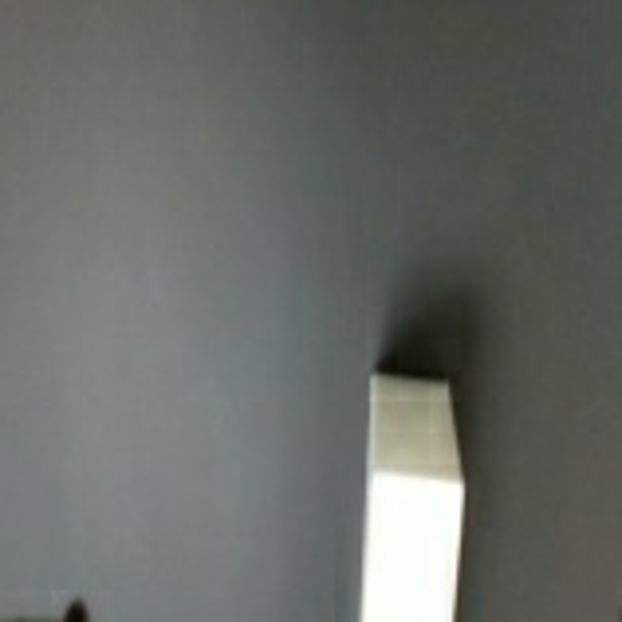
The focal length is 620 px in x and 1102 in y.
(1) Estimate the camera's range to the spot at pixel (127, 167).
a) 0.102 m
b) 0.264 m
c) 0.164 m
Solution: c)
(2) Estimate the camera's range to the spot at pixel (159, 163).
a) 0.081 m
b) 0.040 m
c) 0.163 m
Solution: c)
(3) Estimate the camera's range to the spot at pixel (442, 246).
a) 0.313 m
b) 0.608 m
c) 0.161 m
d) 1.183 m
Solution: c)
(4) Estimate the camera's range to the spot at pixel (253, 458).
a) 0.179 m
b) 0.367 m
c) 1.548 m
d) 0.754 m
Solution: a)
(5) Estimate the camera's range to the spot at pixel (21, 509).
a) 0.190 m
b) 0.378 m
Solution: a)
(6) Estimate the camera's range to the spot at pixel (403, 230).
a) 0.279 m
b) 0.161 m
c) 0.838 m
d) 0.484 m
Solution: b)
